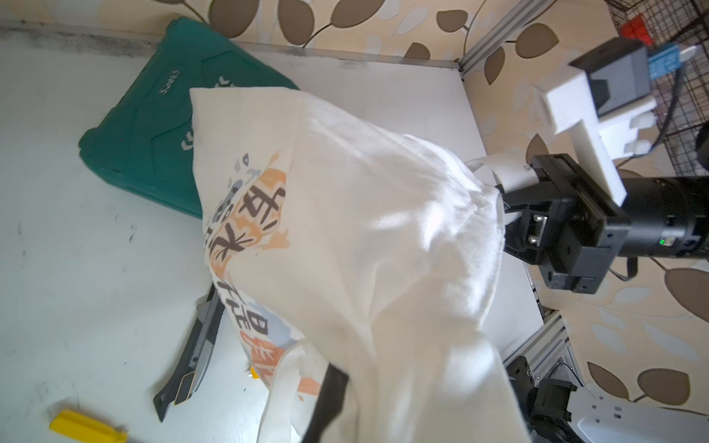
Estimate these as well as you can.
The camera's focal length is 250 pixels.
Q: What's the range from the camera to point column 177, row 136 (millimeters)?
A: 313 millimeters
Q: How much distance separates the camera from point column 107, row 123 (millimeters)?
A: 282 millimeters
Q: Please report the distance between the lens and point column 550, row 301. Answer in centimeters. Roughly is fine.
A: 71 centimeters
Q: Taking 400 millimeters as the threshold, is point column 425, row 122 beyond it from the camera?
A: Yes
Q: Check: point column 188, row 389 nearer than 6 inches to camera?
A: No
